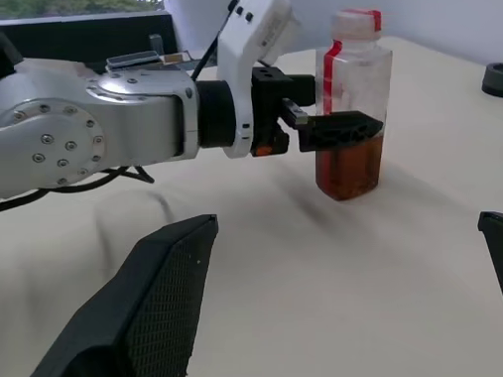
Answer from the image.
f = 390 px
(1) distance from camera to the cap located at <356, 25>?
Solution: 30.7 cm.
(2) distance from camera to the bottle?
Solution: 31.6 cm.
(3) What would you say the width of the cap located at <356, 25> is?
Solution: 2.4 cm.
(4) Roughly how long would you say the cap located at <356, 25> is?
Solution: 4.0 cm.
